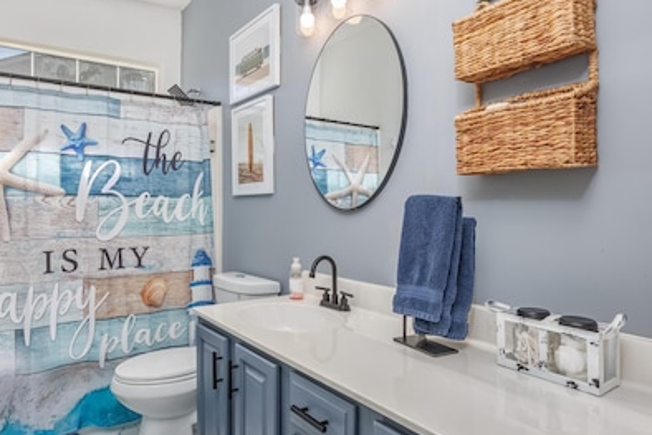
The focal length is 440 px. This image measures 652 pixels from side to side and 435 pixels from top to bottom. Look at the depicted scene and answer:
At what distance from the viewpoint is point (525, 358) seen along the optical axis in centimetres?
114

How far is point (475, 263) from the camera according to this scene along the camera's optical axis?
136cm

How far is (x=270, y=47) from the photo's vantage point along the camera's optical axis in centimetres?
214

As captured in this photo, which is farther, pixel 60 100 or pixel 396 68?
pixel 60 100

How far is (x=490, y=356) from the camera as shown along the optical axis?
4.16ft

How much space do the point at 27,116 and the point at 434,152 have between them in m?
1.90

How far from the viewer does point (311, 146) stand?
193 cm

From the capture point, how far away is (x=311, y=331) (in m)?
1.49

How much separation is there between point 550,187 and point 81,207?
2.04 m

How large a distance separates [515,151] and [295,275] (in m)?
1.01

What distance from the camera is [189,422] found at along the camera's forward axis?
199 cm

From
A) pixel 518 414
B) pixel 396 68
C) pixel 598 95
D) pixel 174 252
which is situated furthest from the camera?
pixel 174 252

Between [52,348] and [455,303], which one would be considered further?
[52,348]

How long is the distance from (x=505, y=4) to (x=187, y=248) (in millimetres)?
1950

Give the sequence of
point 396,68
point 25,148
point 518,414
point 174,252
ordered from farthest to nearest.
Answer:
point 174,252 → point 25,148 → point 396,68 → point 518,414

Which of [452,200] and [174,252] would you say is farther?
[174,252]

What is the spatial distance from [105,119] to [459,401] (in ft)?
6.91

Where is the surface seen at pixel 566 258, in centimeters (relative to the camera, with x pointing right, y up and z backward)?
(58, -10, -121)

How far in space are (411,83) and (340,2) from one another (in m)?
0.48

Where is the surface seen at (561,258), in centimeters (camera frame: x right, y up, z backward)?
(57, -10, -122)

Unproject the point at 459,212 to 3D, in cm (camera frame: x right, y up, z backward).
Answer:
(35, 1, -127)

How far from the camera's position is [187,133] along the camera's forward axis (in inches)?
97.7

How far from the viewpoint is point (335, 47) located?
1.82 meters
